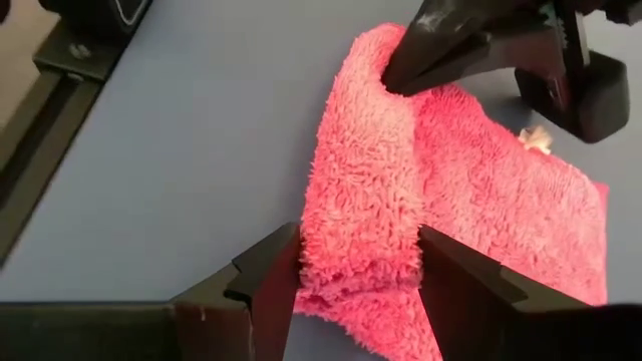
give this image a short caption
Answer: grippers handling a fluffy pinkish-red cloth
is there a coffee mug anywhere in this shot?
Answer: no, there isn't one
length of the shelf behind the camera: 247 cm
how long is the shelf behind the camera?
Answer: 247 cm
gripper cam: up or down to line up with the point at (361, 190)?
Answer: up
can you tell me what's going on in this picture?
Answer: black robot grippers are handling a fluffy pinkish-red cloth on a plain grey surface.
